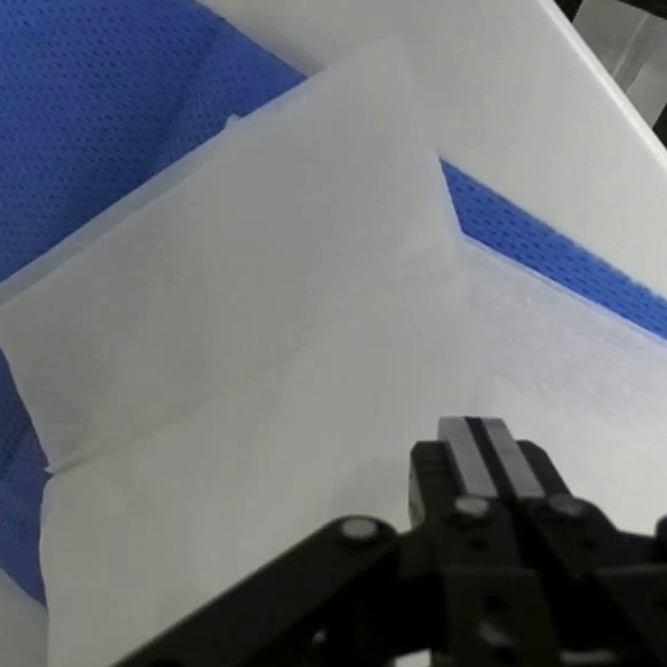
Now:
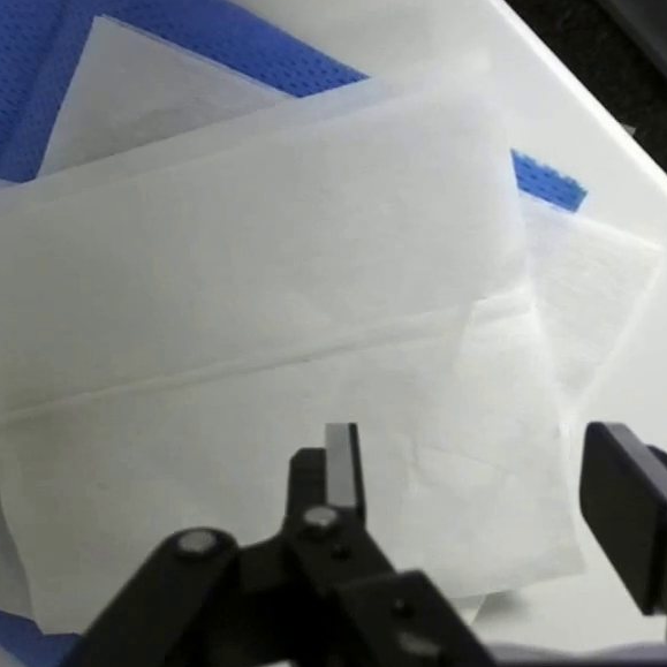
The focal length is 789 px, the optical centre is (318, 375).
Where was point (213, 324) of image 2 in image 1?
[337, 426]
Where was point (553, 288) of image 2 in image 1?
out of view
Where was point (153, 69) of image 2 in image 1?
[284, 175]
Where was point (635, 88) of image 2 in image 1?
out of view
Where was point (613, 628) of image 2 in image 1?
out of view
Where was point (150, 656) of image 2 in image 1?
on the gripper
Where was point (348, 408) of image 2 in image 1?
hidden
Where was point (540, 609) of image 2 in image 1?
out of view
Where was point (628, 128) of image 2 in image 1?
out of view
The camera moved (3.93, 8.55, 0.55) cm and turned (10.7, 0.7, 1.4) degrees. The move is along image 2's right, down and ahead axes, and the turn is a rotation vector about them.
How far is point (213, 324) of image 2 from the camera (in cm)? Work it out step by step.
Match in image 1: (337, 426)
Lens distortion: small
Corrected for the turn = (337, 426) rotated by (-10.7, -0.7, -1.4) degrees = (331, 577)
Disparity in y = 577 − 324 = 253 px
Pixels from centre = 577 − 375 = 202 px
Depth = (focal length × move down − pixels from centre × move ahead) ÷ disparity = (789 × 8.55 − 202 × 0.55) ÷ 253 = (6745.95 − 111.1) ÷ 253 = 6634.85 ÷ 253 = 26.2 cm
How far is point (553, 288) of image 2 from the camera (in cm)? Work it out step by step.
Match in image 1: out of view, so can't triangulate
Estimated depth ≈ 24.2 cm
